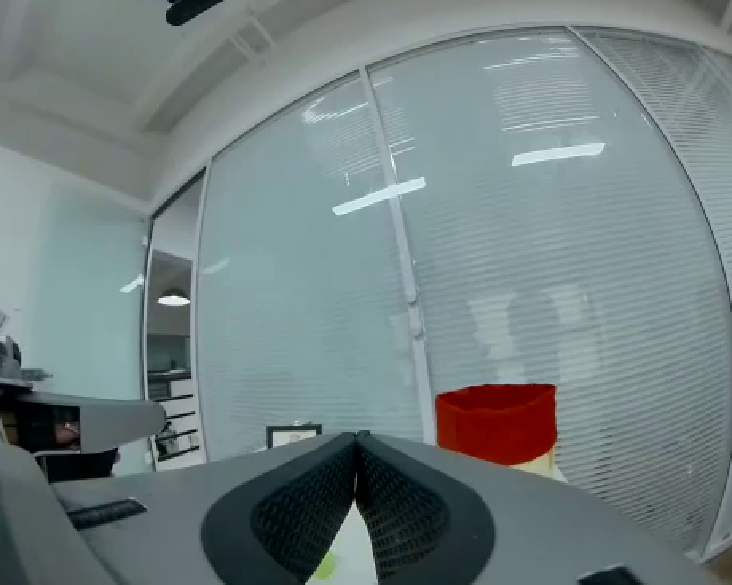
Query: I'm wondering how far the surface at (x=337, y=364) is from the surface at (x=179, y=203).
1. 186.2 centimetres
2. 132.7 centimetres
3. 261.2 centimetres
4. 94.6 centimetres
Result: 1
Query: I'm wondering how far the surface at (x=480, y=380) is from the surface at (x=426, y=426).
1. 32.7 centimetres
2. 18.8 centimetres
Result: 2
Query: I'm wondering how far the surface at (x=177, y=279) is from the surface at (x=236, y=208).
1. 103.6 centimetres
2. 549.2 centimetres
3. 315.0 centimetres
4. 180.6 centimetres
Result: 4
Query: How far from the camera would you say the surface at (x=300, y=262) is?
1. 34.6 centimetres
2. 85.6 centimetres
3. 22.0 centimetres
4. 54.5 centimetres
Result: 2
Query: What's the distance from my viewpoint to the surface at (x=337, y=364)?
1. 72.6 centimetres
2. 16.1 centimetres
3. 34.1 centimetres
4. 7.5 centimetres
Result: 1
